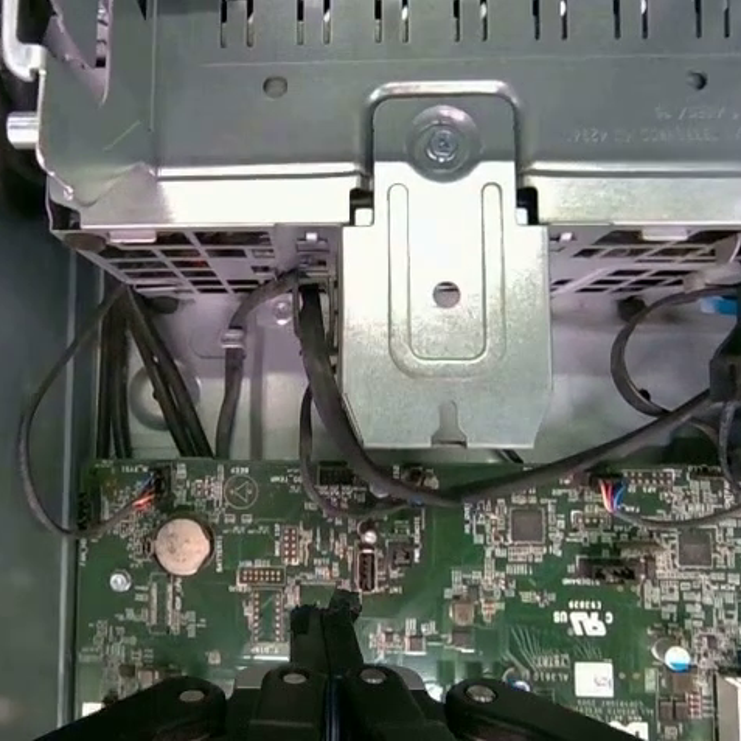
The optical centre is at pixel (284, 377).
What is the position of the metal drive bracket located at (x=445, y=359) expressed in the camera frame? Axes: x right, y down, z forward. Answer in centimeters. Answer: (3.7, -0.4, 14.4)
